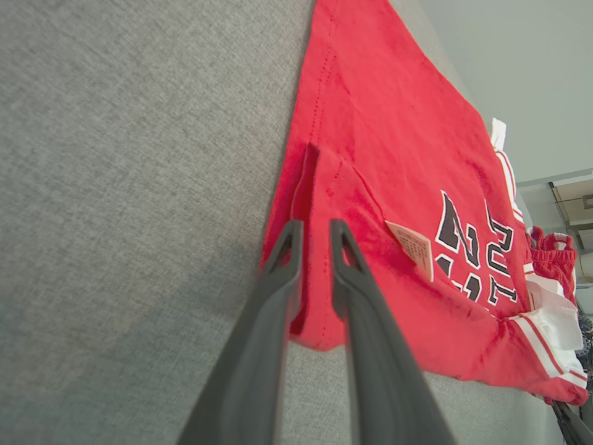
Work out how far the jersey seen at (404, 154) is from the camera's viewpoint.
7.6 in.

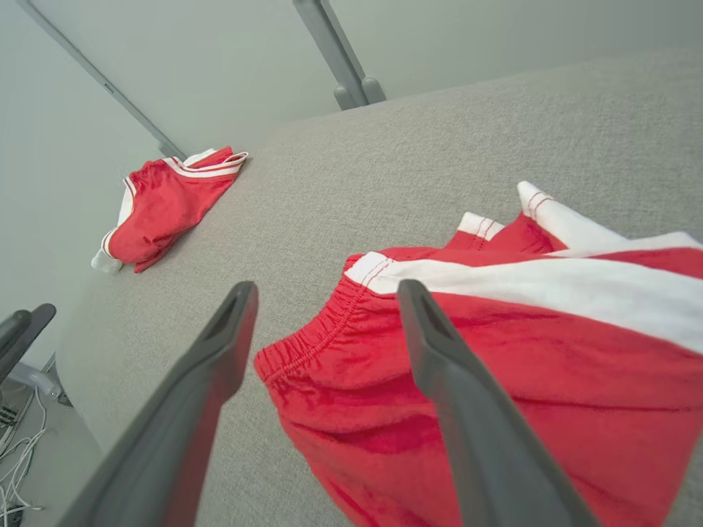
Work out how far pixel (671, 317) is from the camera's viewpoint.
5.0 in.

